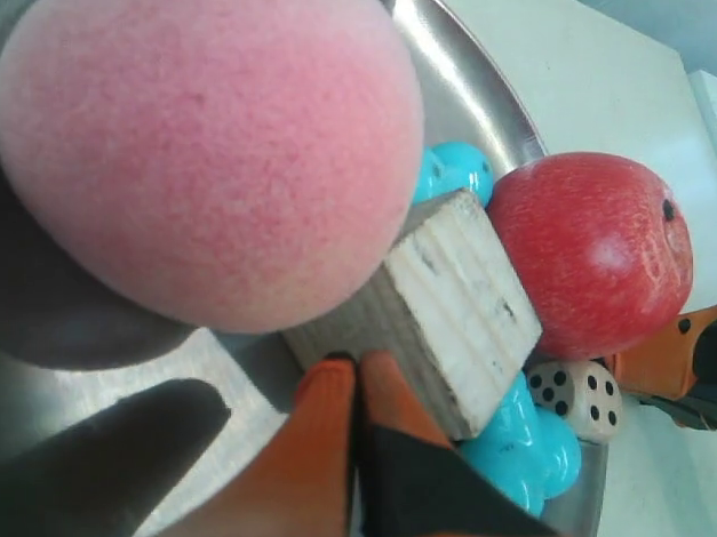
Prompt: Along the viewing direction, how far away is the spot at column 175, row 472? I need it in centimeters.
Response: 12.8 cm

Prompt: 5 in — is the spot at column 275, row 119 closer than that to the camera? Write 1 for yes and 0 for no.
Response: 1

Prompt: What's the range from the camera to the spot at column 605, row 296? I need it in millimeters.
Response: 192 mm

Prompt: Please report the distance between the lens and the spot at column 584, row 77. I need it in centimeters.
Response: 42.9 cm

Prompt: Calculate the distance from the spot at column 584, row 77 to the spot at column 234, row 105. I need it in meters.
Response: 0.415 m

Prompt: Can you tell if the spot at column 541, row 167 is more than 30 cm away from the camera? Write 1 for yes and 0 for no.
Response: 0

